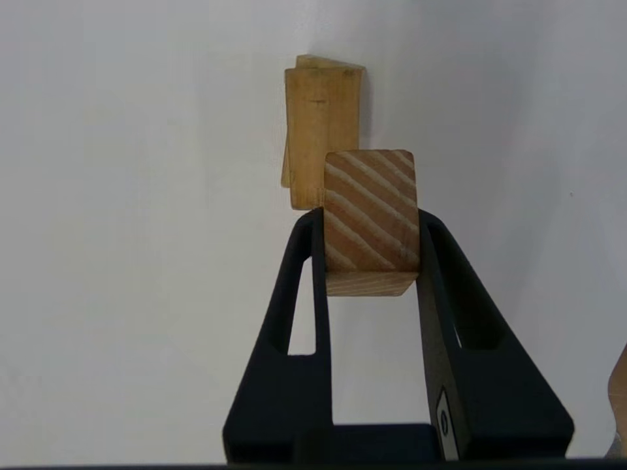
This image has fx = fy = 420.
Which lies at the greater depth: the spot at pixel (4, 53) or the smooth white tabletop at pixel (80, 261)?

the smooth white tabletop at pixel (80, 261)

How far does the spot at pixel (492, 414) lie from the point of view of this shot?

6.3 centimeters

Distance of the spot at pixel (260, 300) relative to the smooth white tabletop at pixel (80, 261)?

11.6 centimeters

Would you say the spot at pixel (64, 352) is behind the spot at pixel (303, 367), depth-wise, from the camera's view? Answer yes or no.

yes

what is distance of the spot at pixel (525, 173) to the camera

20.8 centimeters

